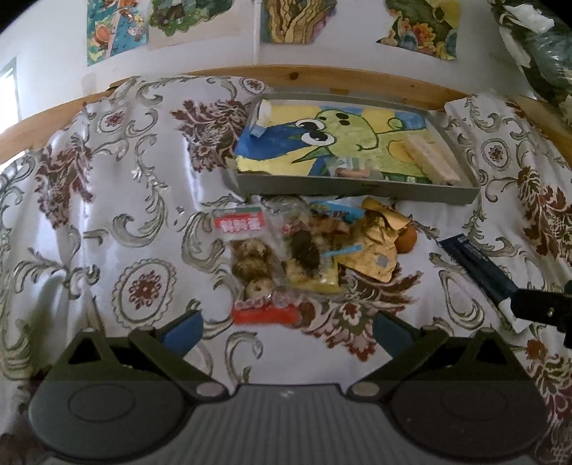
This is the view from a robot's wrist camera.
<question>Verify: the spot at (356,122) has smaller depth from the camera than the grey tray at pixel (358,186). Answer yes or no.</question>
<answer>no</answer>
<question>What distance separates the patterned cloth at pixel (136,200) from the camera? In centimetres, please.</question>
<answer>28.2 centimeters</answer>
<question>I'd like the distance from the camera to the gold foil pouch at pixel (379,247). In centimetres, please.</question>
<answer>27.6 centimeters</answer>
<question>How far is the spot at (142,347) from me, looking through this camera? In centimetres, please.</question>
<answer>7.5 centimeters</answer>
